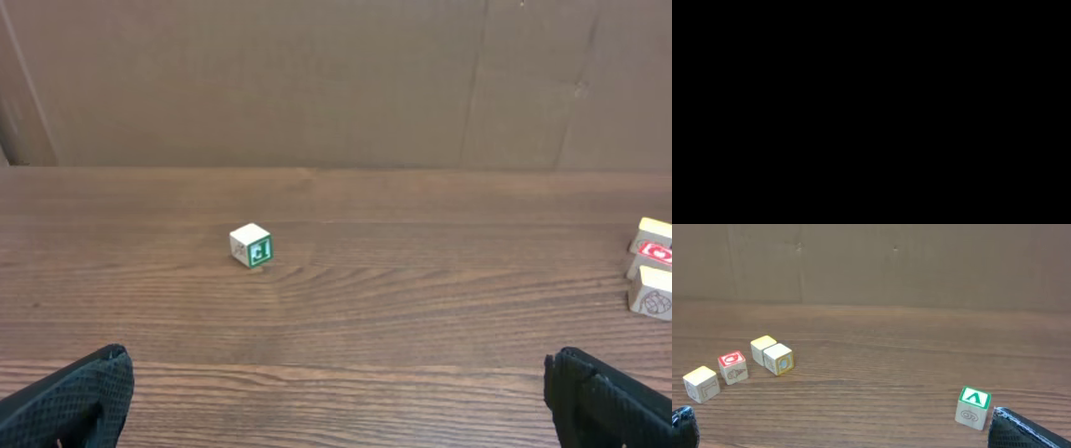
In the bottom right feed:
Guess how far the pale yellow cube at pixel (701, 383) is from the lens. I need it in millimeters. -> 369
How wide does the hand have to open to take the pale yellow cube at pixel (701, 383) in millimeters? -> 41
